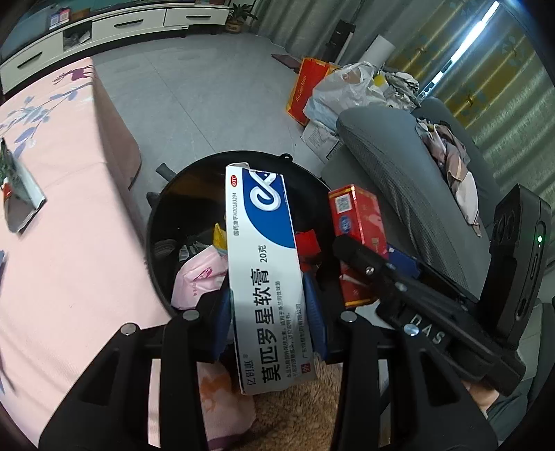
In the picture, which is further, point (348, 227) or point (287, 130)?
point (287, 130)

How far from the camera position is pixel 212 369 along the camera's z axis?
0.442 feet

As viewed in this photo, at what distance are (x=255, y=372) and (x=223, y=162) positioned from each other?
200 mm

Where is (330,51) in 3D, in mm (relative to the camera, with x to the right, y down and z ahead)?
(455, -1289, 1156)

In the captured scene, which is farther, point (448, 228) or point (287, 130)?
point (287, 130)

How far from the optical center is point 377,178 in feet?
1.688

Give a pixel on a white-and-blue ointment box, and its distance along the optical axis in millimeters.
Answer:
(264, 278), 106 millimeters

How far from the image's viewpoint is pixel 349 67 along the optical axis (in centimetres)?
59.7

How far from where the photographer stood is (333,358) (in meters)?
0.063

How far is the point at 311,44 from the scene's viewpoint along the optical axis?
1455mm

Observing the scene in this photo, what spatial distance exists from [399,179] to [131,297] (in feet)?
1.904

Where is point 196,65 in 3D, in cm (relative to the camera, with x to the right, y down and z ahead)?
(-45.8, -100.1, 101.2)

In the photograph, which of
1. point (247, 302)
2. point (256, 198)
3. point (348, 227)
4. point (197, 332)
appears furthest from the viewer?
point (348, 227)

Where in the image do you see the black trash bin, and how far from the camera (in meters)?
(163, 208), 0.174 meters

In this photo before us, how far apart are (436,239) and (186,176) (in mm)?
578

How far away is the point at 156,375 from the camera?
0.109 m

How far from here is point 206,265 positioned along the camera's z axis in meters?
0.211

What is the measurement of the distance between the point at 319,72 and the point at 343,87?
9.37 inches

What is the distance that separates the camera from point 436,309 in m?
0.072
